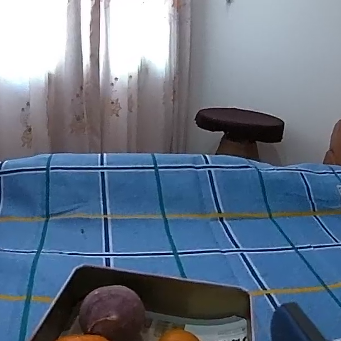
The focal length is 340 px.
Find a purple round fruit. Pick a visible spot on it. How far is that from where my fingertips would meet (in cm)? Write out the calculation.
Where the fingertips would meet: at (128, 297), depth ≈ 13.1 cm
Purple round fruit: at (112, 317), depth ≈ 23.4 cm
Forward = object depth - fingertip depth = 23.4 - 13.1 = 10.3 cm
Right of the fingertips ≈ -1.2 cm
Down from the fingertips ≈ 4.2 cm
Distance = sqrt(forward^2 + right^2 + down^2) = sqrt(10.3^2 + (-1.2)^2 + 4.2^2) = 11.2 cm
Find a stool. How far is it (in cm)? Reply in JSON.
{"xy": [239, 129], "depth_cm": 200.5}
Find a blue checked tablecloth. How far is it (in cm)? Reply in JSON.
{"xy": [139, 218], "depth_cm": 44.6}
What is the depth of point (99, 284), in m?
0.292
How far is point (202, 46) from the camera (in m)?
2.390
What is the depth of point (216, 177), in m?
0.478
